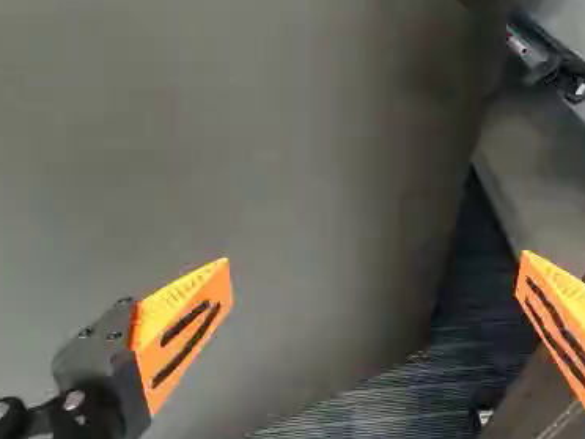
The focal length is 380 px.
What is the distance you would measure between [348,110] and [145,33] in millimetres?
212

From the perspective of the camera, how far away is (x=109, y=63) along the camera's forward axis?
0.335 meters

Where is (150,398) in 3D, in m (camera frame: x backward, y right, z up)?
(-0.141, -0.044, -0.058)

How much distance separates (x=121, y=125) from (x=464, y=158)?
1.503 feet

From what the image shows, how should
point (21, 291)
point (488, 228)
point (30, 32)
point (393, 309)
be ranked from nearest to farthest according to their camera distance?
1. point (30, 32)
2. point (21, 291)
3. point (393, 309)
4. point (488, 228)

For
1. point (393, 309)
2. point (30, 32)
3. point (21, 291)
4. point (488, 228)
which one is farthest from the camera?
point (488, 228)

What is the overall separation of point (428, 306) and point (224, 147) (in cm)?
66.6

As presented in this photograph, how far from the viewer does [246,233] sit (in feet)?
1.713

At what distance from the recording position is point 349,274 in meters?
0.666

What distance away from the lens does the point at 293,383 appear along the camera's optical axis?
885mm

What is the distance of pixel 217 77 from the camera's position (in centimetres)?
36.6

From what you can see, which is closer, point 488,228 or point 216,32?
point 216,32

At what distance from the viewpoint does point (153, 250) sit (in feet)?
1.624

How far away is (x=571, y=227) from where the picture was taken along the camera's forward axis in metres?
0.925

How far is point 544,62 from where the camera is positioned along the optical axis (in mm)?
759

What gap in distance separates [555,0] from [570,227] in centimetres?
60.9

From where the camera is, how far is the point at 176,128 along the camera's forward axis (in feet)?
1.285

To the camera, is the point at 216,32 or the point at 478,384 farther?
the point at 478,384

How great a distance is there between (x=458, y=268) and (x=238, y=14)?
1.128 metres

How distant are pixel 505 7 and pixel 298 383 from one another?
82.9cm

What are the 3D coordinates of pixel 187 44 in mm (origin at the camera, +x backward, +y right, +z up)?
(-338, -90, 152)

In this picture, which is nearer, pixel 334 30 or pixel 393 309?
pixel 334 30

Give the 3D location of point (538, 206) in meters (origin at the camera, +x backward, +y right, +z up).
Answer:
(-1.082, 0.780, 0.033)
